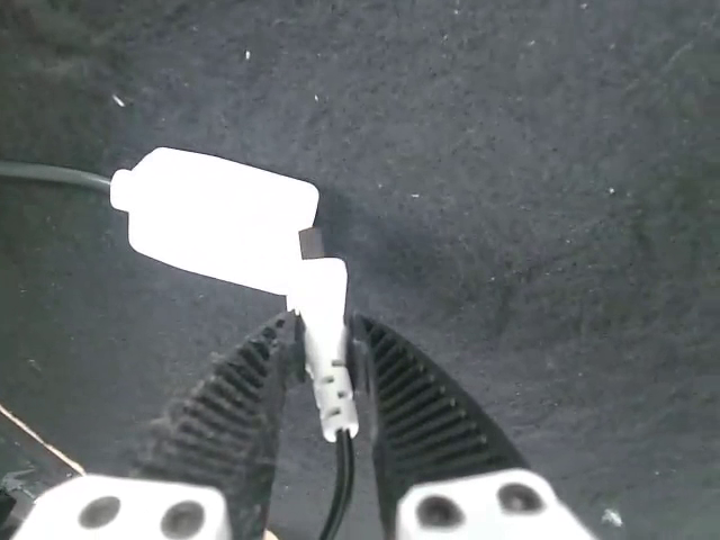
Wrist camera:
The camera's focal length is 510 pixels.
### I'm wondering how far pixel (387, 444) is from the two-prong plug at (324, 290). Give it in centimetres.
4.7

### I want to know how far the socket at (215, 219) is from the camera. Give it in centimetres.
14.3

### What's nearer the camera in this picture, pixel (101, 65) or pixel (539, 392)?
pixel (101, 65)

### Depth reading at the two-prong plug at (324, 290)? Give it in centimetres.
12.8

